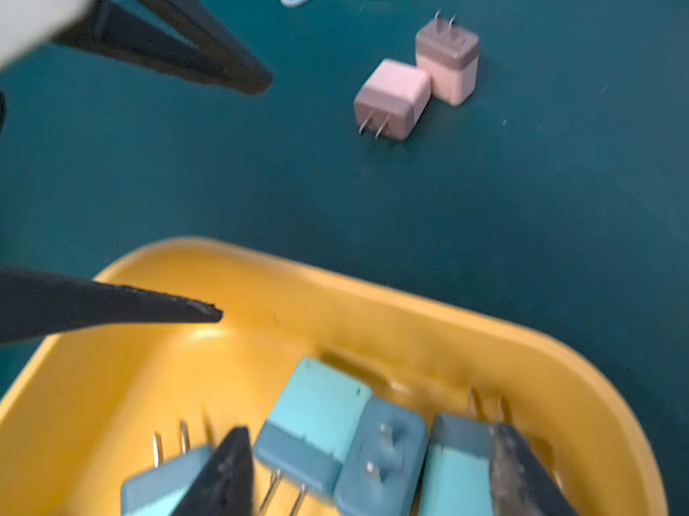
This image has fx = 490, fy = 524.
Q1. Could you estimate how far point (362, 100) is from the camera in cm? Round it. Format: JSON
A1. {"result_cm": 34}

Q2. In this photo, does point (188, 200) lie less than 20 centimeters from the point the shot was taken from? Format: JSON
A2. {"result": false}

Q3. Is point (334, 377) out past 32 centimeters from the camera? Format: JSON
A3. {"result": false}

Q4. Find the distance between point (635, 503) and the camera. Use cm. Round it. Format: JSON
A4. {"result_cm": 18}

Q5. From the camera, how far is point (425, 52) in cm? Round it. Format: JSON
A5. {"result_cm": 34}

